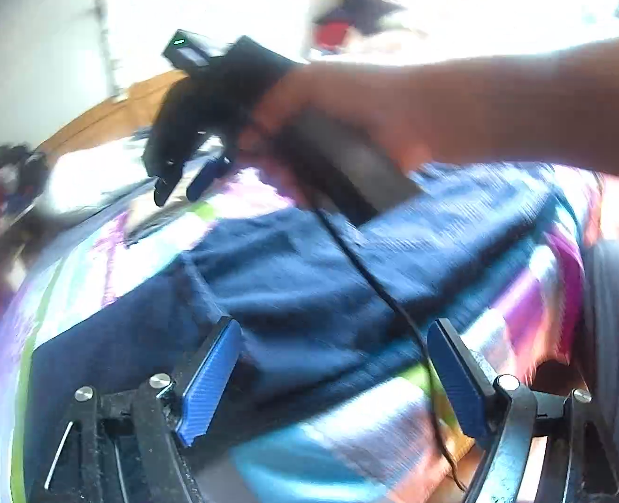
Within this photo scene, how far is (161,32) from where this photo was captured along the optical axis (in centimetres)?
128.4

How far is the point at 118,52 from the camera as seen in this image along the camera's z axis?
1.187 metres

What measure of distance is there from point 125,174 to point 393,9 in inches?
74.66

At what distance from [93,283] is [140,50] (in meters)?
1.767

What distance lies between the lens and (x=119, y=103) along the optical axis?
1.320m

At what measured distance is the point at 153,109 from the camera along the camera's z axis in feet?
4.810

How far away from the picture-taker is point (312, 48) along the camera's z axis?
180.2cm

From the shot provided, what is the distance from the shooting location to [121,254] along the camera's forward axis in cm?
43.1

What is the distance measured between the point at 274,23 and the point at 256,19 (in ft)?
0.487

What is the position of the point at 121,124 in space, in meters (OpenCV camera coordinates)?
(-1.183, -0.783, 1.383)

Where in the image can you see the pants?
(314,281)

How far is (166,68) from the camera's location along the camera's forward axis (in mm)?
1423

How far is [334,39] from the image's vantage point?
5.500 feet

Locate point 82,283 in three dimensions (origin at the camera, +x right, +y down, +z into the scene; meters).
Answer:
(-0.411, 0.056, 0.398)

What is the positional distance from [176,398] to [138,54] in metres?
2.073
